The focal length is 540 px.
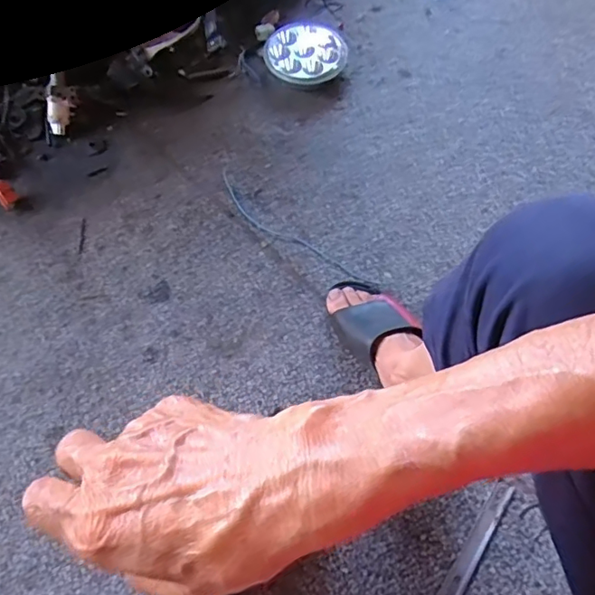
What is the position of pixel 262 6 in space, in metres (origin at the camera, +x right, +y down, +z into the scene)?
(-0.059, -0.493, 0.916)

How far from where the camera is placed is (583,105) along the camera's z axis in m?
0.854

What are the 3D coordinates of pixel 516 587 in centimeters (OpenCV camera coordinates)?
(23.8, 31.5, 58.6)

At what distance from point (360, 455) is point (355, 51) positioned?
86.4cm

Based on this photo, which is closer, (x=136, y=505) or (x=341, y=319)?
(x=136, y=505)

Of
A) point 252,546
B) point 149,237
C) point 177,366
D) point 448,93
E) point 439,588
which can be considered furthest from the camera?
point 448,93

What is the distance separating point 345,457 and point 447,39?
2.990 feet

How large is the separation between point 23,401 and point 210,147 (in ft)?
1.449

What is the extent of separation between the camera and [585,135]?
0.832 metres

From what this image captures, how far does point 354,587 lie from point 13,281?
0.583 meters

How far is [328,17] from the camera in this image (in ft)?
3.105

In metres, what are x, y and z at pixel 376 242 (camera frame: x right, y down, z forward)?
(0.112, -0.078, 0.764)

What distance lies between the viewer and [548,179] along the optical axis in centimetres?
80.1

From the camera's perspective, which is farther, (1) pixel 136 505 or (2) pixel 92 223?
(2) pixel 92 223

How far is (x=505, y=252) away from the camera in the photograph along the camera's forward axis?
0.269 m

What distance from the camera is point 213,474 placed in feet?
0.669

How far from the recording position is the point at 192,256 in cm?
75.3

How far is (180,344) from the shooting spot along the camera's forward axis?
0.701 meters

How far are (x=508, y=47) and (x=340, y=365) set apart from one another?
625 millimetres

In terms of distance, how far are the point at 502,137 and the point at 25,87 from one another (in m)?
0.747

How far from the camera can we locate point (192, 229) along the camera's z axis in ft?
2.528

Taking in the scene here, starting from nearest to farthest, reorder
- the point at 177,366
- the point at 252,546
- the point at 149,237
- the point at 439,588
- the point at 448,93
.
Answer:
the point at 252,546 → the point at 439,588 → the point at 177,366 → the point at 149,237 → the point at 448,93

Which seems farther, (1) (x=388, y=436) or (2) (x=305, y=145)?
(2) (x=305, y=145)
